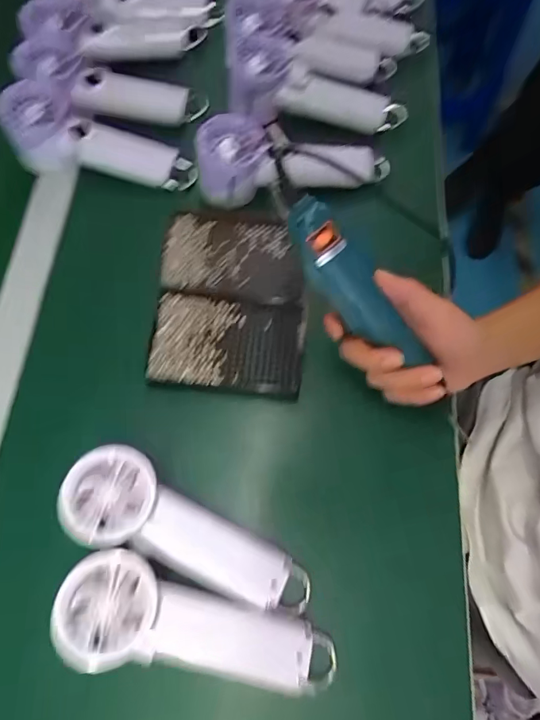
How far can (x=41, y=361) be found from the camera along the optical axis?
744 millimetres

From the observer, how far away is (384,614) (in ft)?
1.575

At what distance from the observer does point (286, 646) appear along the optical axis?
0.316 metres

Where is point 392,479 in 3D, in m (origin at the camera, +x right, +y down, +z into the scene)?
(0.141, 0.137, 0.515)

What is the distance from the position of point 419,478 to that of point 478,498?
0.206 feet

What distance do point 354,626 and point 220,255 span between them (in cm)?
41.2

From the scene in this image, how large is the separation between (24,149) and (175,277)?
21.9 cm

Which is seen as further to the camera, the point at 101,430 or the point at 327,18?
the point at 101,430

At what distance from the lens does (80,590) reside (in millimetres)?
302

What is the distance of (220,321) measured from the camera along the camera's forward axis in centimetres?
41.9

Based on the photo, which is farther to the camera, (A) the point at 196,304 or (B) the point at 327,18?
(B) the point at 327,18

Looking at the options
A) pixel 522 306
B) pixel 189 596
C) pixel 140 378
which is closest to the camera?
pixel 189 596

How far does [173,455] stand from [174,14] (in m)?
0.729

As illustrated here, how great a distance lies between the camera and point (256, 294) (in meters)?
0.428

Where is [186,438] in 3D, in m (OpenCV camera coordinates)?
(-0.170, 0.161, 0.920)

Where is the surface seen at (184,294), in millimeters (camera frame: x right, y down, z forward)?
(-80, -62, 424)

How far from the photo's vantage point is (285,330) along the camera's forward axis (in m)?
0.410

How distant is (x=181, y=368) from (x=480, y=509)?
1.123 feet

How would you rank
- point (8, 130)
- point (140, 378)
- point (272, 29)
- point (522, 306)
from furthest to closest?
point (140, 378) > point (272, 29) > point (8, 130) > point (522, 306)

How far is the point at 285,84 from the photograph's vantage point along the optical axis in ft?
1.585

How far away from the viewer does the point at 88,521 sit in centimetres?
31.7

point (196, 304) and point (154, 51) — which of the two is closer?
point (196, 304)

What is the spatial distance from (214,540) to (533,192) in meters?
1.171
